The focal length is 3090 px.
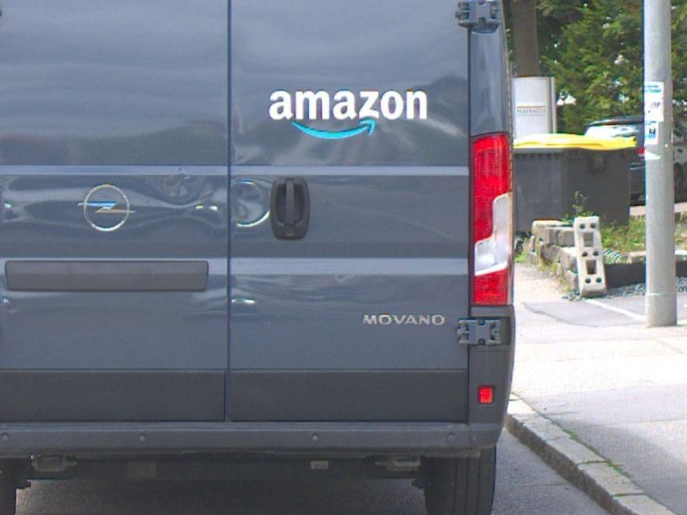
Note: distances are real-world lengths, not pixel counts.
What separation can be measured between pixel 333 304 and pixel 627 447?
3.79 metres

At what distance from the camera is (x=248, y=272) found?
10453 millimetres

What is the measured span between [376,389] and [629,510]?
210cm

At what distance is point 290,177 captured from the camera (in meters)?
10.5

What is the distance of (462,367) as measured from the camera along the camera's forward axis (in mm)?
10512

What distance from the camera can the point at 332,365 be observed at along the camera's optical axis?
10.4 meters

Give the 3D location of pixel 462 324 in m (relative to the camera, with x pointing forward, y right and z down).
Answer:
(10.49, 0.40, 0.23)

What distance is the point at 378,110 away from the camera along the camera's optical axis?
1045 cm

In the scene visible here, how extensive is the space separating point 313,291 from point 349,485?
1.12 m

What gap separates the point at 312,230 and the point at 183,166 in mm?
495

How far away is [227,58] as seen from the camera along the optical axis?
10.4 metres

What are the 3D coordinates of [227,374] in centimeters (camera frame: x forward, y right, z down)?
(1044, -39, 39)

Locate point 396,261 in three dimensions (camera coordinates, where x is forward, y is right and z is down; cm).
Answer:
(1048, 18, 1)

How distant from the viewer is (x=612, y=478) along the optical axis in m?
12.9

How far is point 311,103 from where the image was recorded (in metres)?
10.4

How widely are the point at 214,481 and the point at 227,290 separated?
1.15 meters

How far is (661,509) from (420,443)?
5.63 ft

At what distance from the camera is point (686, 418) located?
15.1 m
